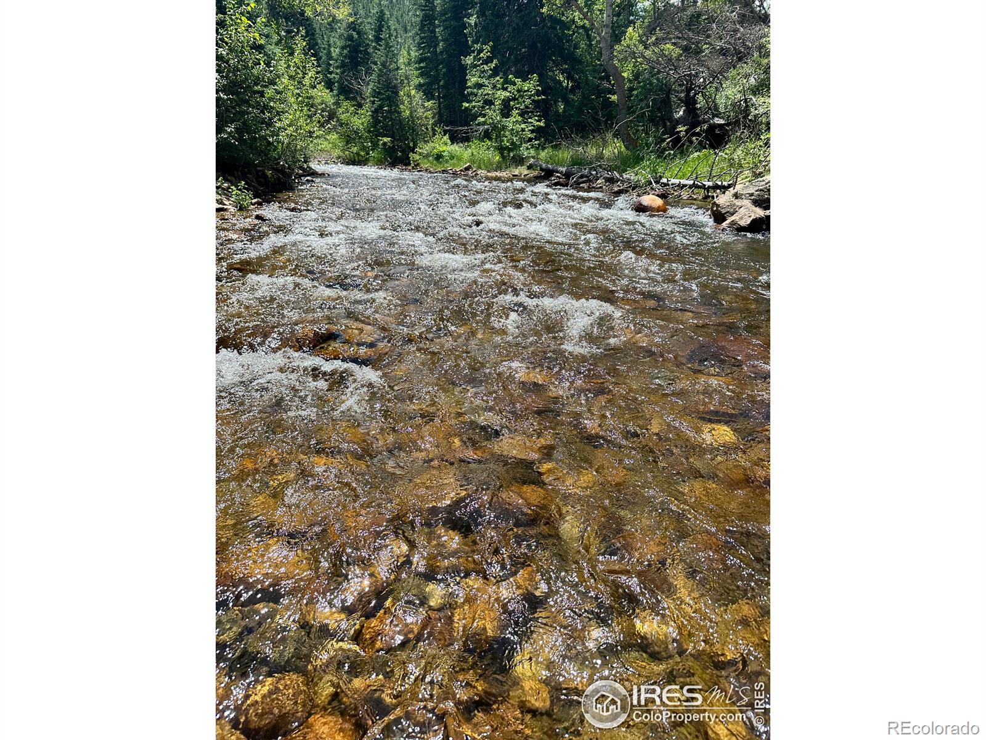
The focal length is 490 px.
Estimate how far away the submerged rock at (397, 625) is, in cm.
119.4
